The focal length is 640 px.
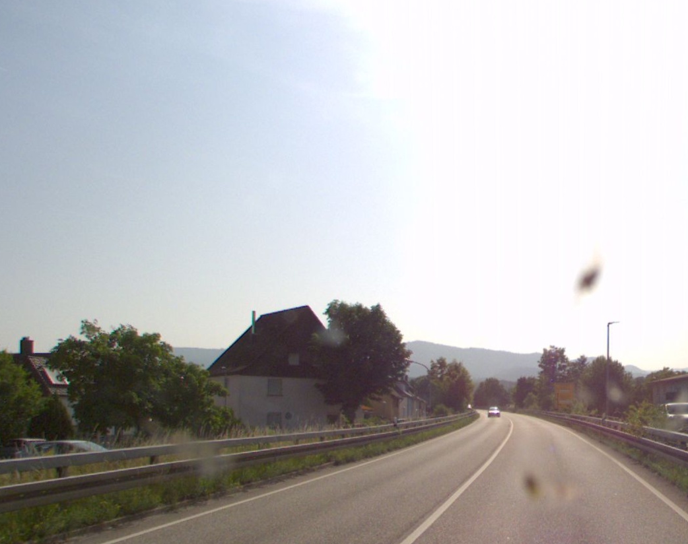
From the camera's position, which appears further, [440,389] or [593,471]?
[440,389]

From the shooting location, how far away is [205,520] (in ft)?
32.3

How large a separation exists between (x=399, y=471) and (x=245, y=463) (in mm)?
3740

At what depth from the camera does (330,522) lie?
878 cm

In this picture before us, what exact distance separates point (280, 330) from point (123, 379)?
116 feet

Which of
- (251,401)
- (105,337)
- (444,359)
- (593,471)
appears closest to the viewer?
(593,471)

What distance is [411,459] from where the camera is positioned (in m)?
19.6

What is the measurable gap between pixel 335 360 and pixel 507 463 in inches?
1708

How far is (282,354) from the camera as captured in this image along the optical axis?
203 ft

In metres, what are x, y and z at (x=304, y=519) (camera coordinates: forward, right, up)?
(9.25, -0.57, -3.43)

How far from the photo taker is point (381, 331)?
60086 mm

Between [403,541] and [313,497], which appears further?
[313,497]

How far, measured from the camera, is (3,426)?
1818 inches

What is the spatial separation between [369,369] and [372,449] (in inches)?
1459

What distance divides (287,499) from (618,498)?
227 inches

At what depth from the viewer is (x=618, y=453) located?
1741 centimetres

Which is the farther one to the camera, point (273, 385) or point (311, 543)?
point (273, 385)

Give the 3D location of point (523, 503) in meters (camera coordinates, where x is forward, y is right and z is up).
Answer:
(9.18, 2.65, -3.44)

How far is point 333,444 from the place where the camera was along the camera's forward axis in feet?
62.3

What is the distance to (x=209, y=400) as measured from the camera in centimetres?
2892

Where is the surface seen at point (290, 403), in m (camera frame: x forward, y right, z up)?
(61.51, -4.58, -11.75)

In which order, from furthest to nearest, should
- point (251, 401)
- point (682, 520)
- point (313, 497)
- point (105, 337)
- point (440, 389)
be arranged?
point (440, 389), point (251, 401), point (105, 337), point (313, 497), point (682, 520)

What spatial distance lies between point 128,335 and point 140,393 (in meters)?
2.20
